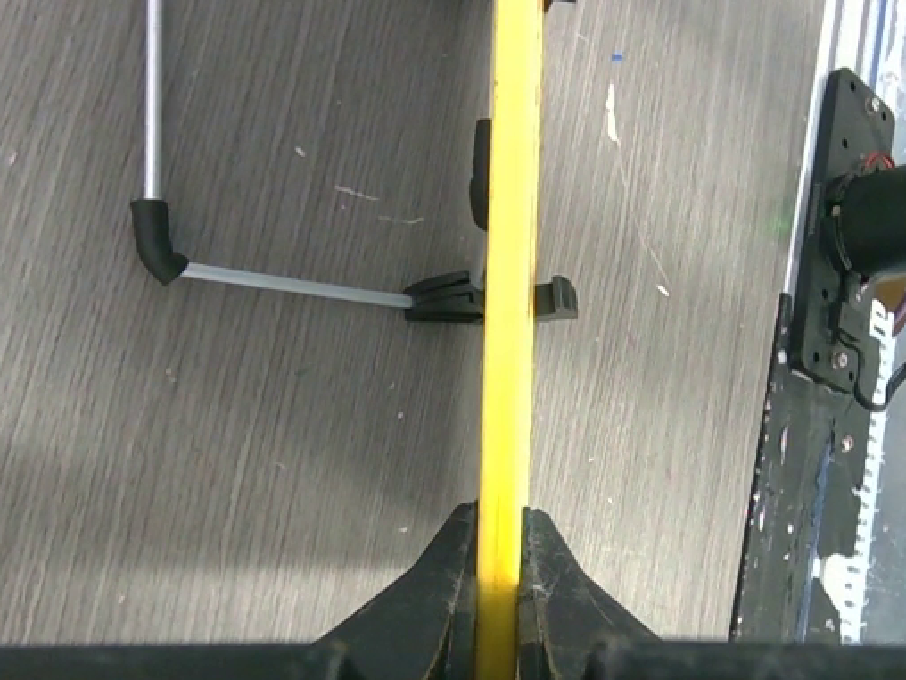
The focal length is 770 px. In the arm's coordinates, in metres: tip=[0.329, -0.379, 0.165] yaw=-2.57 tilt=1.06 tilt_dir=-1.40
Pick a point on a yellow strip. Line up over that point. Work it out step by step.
Yellow strip: pixel (500, 327)
Spot straight below the gripper: (260, 502)
Offset right in the picture ~ -0.027 m, after correcting for the viewing angle (in raw pixels, the point is right of the landing spot)
Offset up in the picture ~ 0.028 m
Picture right, in the arm's axes = (cos(yaw), sin(yaw)) = (cos(-2.57), sin(-2.57)) = (-0.841, -0.541)
Picture up, in the arm's axes = (-sin(yaw), cos(yaw)) = (0.541, -0.841)
Move = offset right * picture right + offset up * picture up = -0.027 * (-0.841, -0.541) + 0.028 * (0.541, -0.841) = (0.038, -0.009) m
New position = tip + move = (0.329, -0.379) + (0.038, -0.009) = (0.367, -0.388) m
Distance to move = sqrt(0.038**2 + (-0.009)**2) = 0.039 m
Lined up already (within 0.02 m)? 0.039 >= 0.02, so no
